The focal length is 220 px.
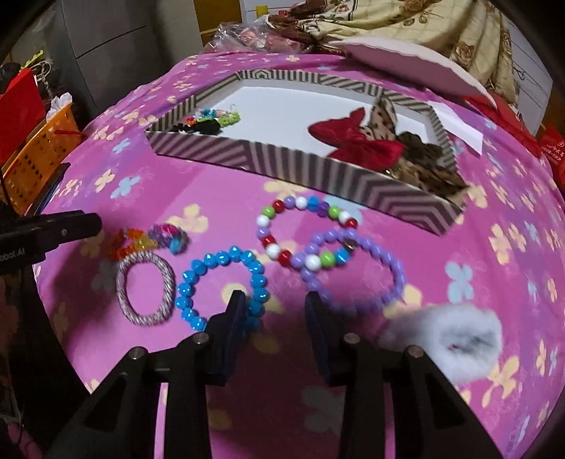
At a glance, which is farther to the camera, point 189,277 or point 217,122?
point 217,122

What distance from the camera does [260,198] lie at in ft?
0.580

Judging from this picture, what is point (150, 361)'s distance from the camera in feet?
0.211

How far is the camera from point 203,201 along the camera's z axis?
181 millimetres

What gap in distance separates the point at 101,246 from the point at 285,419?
0.711ft

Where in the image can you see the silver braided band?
(147, 288)

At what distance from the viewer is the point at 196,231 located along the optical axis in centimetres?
16.5

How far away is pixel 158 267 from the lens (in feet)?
0.483

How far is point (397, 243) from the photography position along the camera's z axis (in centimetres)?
14.5

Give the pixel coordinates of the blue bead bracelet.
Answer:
[221, 288]

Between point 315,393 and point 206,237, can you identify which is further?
point 206,237

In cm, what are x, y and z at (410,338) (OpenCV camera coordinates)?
(6.2, 4.3, 7.5)

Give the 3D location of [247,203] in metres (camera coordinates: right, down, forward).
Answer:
(-0.021, -0.031, 0.175)

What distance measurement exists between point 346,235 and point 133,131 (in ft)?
1.279

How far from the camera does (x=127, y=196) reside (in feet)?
0.653

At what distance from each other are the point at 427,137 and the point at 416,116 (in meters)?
0.049

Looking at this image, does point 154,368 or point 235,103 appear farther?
point 235,103

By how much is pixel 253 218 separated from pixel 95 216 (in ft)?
0.433

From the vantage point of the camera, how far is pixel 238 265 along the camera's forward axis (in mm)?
147
